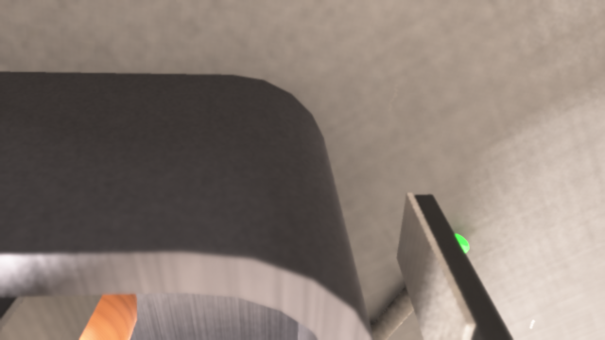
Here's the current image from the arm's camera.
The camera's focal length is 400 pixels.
With the gripper as reference, point 198,333 sits to the left.
For a straight-on approach to point 459,21, shift the end effector 55 millimetres to the right and 46 millimetres up.
Point 302,23 lies ahead of the gripper tips, along the gripper axis, by 29 millimetres.
The left-right offset of point 302,23 with respect to the end effector is 13 millimetres to the right.
Ignoring sideways offset, point 459,21 is ahead of the fingertips along the approach axis by 30 millimetres.
